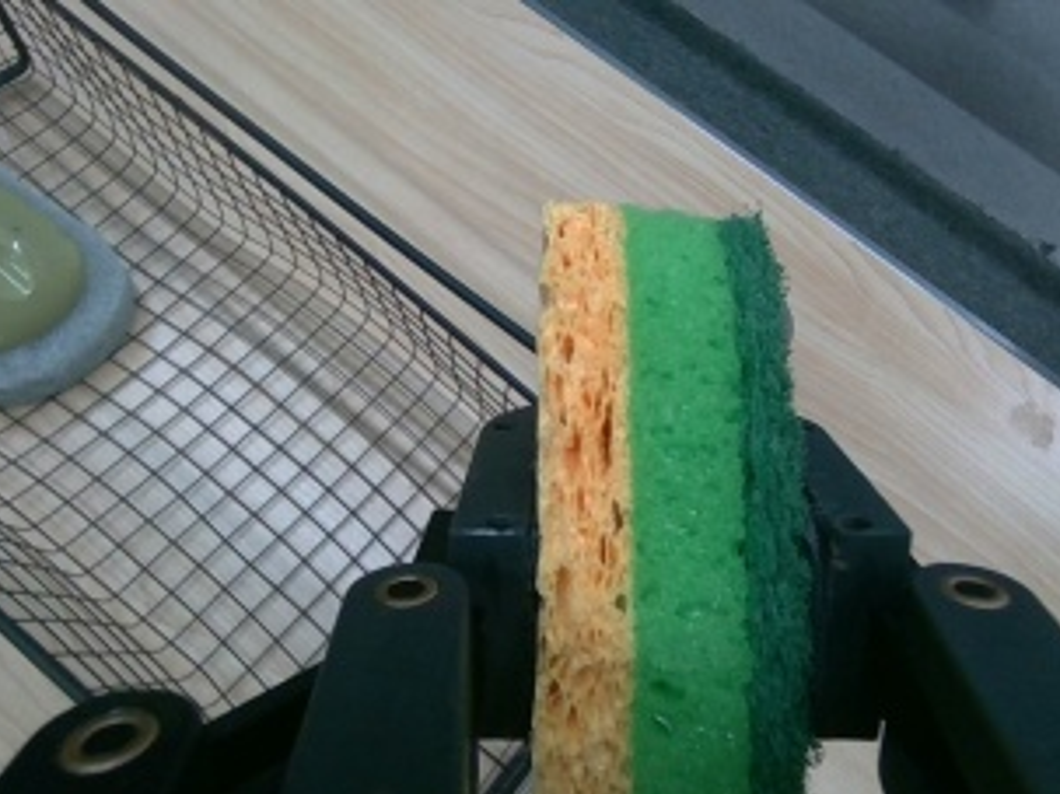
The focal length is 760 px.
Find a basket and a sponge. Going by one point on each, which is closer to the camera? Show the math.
Basket: pixel (155, 515), depth ≈ 27.9 cm
Sponge: pixel (673, 568), depth ≈ 7.1 cm
Compare the depths: 7.1 < 27.9
Answer: sponge
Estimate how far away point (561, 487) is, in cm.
7.4
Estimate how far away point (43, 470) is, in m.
0.278
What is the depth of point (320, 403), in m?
0.309
